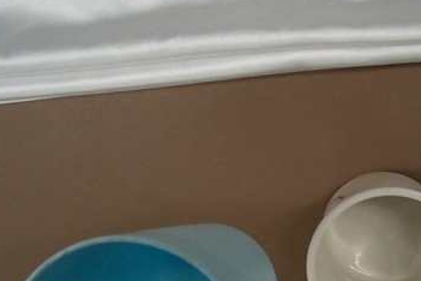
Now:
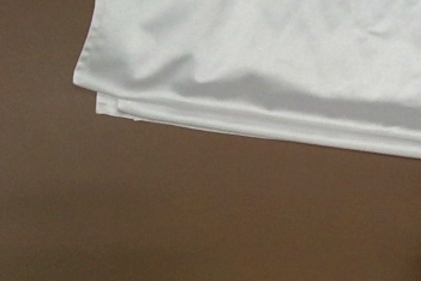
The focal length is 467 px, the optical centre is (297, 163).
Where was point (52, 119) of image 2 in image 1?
out of view
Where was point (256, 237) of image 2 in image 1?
[53, 237]
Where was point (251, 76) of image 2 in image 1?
out of view
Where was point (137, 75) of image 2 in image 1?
out of view
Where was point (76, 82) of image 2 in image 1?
out of view
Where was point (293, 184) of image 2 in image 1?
[79, 155]
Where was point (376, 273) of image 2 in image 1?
hidden
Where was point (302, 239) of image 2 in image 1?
[112, 228]
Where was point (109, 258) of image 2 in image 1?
out of view
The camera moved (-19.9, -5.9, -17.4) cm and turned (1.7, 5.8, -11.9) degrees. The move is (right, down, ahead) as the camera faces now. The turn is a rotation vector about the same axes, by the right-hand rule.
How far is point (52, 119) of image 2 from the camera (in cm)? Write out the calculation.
In image 1: out of view, so can't triangulate
Depth by eye ≈ 52.9 cm
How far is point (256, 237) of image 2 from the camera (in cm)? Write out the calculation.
In image 1: (53, 237)
Lens distortion: small
Without the rotation = (53, 237) rotated by (-1.7, -5.8, 11.9) degrees = (-24, 196)
Parallax in x = -24 - 256 = -280 px
Pixels from centre = -24 - 297 = -321 px
Depth = (focal length · move right - pixels from centre · move ahead) / parallax = (467 · (-19.9) - (-321) · (-17.4)) / (-280) = (-9293.3 - 5585.4) / (-280) = -14878.7 / (-280) = 53.1 cm
